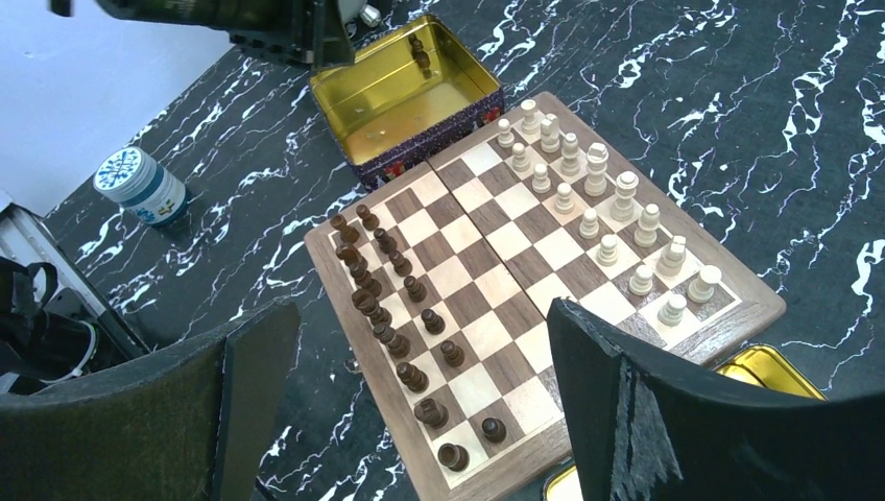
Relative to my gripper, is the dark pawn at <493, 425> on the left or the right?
right

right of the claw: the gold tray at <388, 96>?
no

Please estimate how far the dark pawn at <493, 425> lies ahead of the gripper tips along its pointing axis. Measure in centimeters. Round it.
around 2 centimeters

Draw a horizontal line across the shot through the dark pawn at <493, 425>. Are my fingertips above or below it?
above

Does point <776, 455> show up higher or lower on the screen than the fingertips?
lower

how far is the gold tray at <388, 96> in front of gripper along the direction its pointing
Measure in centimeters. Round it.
around 41 centimeters

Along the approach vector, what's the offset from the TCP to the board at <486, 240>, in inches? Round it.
around 7 inches

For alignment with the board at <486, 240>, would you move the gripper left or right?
right

